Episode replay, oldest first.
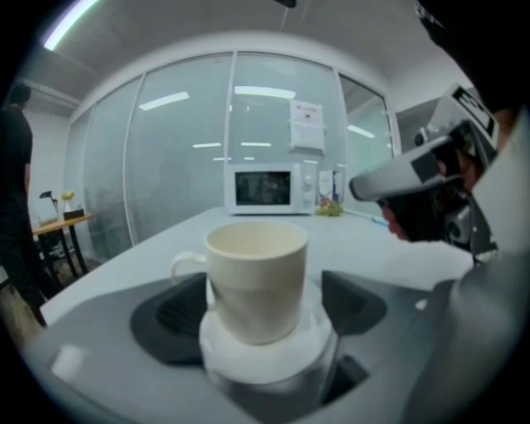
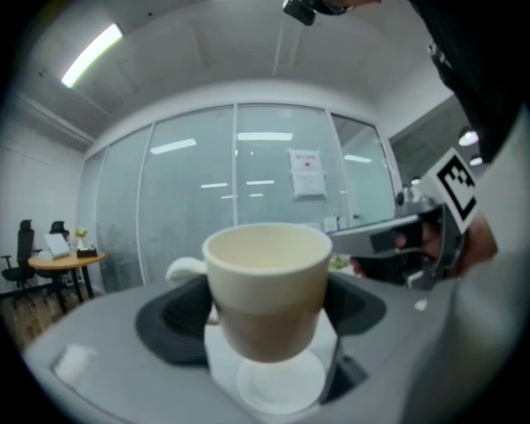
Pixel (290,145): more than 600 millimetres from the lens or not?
yes

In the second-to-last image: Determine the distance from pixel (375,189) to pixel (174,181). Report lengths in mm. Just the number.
1160

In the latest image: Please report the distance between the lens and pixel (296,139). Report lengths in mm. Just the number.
1114

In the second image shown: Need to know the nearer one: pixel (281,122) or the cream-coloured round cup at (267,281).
cream-coloured round cup at (267,281)

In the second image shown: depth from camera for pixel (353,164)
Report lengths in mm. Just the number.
1554

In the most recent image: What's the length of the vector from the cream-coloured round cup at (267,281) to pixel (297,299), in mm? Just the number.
18

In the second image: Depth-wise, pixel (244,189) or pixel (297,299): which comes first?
pixel (297,299)

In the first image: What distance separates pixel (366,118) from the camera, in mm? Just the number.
1131

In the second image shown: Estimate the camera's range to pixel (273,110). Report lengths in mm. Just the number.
1131

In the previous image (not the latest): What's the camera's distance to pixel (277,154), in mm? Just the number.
929

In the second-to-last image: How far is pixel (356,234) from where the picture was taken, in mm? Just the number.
341

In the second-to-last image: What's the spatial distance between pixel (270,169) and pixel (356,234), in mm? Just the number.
428

